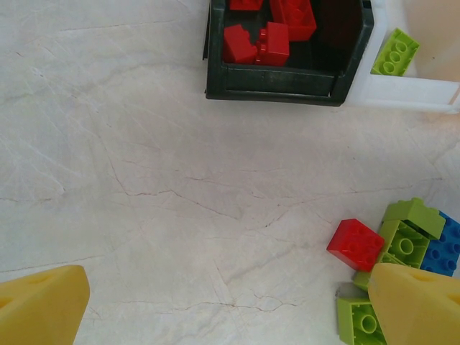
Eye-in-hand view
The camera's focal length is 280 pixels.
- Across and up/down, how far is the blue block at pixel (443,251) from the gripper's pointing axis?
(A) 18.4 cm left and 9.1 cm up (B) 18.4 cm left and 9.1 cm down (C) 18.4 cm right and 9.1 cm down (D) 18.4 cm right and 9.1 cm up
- C
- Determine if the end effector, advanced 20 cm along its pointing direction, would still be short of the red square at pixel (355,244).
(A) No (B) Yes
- A
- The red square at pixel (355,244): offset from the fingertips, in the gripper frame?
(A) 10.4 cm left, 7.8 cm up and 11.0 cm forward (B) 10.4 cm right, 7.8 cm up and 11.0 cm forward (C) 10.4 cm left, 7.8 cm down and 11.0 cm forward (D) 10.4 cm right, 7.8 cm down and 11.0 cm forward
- D
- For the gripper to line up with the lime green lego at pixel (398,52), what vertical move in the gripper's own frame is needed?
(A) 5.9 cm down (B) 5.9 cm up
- B
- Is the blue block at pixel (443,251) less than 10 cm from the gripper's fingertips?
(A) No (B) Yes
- A
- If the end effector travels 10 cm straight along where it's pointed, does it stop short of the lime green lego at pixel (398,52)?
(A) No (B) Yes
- B
